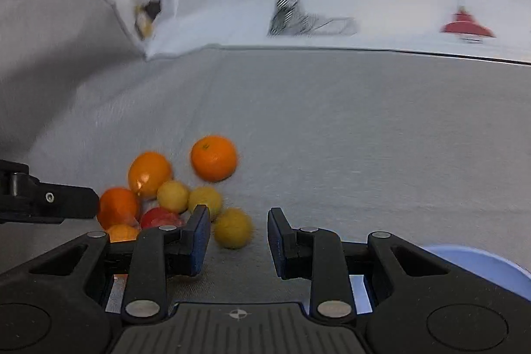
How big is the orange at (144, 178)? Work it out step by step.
Real size ~ 3.8 cm
Edges: (133, 191), (164, 156)
Apparent size = sqrt((164 - 133)**2 + (191 - 156)**2) = 47 px
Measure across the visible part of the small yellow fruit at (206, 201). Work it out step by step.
Real size ~ 2.6 cm
Edges: (190, 194), (221, 208)
Apparent size = sqrt((221 - 190)**2 + (208 - 194)**2) = 34 px
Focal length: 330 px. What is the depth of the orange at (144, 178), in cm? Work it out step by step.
Depth = focal length * real size / apparent size = 330 * 3.8 / 47 = 26.7 cm
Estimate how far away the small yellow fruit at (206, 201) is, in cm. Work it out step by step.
Depth = focal length * real size / apparent size = 330 * 2.6 / 34 = 25.2 cm
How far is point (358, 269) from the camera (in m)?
0.09
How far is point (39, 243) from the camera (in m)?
0.25
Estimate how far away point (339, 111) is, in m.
0.30
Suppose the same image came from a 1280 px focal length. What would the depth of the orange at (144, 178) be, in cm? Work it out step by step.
Depth = focal length * real size / apparent size = 1280 * 3.8 / 47 = 103.5 cm
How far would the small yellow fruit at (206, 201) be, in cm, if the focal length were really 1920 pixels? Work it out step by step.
Depth = focal length * real size / apparent size = 1920 * 2.6 / 34 = 146.8 cm
